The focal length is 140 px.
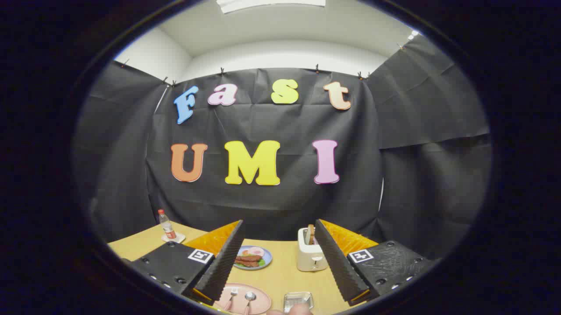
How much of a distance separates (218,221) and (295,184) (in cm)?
57.5

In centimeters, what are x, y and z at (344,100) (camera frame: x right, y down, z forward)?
(43.5, -49.8, 86.7)

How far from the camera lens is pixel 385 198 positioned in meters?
0.719

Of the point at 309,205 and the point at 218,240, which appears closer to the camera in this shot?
the point at 218,240

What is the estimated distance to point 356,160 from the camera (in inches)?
32.83

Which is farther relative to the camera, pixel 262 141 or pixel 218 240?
pixel 262 141

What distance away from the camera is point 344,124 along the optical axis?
846 mm

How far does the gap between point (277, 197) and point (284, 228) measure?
0.766 ft

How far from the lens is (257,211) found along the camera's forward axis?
30.94 inches

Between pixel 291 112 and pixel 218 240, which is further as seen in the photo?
pixel 291 112

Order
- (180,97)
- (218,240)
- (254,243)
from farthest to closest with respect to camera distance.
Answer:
(180,97), (254,243), (218,240)

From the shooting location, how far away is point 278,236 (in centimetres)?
77.0

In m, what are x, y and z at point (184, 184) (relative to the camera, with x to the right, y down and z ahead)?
(-0.680, 0.188, 0.772)

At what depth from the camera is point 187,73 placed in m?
0.923

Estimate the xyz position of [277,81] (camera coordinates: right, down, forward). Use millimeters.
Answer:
(-54, -668, 888)

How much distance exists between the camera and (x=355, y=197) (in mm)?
808

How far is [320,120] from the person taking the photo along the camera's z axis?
86.5 centimetres

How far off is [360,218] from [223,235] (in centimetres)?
96.6

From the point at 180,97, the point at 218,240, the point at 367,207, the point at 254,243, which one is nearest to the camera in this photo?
the point at 218,240

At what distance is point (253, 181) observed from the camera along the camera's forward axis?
0.811 m

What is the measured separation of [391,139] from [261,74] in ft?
3.521

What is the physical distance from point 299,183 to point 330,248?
2.408 ft

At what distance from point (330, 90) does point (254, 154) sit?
2.450ft
